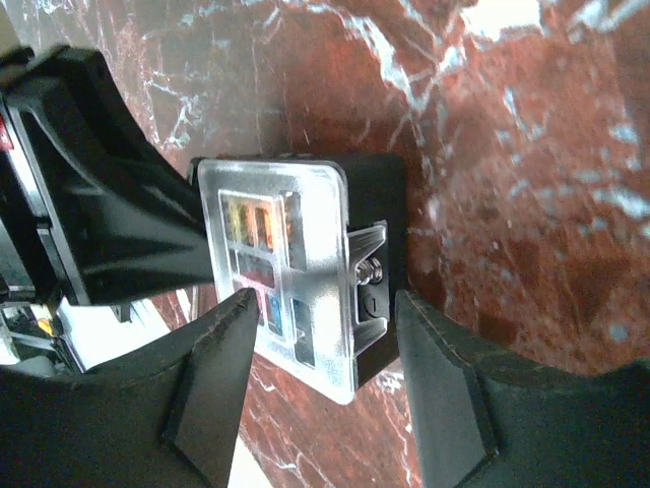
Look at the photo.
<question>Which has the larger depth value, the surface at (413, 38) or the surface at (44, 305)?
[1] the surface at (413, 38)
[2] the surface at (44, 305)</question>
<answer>2</answer>
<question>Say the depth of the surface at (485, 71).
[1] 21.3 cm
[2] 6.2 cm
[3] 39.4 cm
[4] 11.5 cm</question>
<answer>4</answer>
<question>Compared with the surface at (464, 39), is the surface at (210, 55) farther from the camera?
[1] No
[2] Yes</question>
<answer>2</answer>
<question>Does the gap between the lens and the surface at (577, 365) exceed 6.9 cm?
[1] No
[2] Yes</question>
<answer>2</answer>
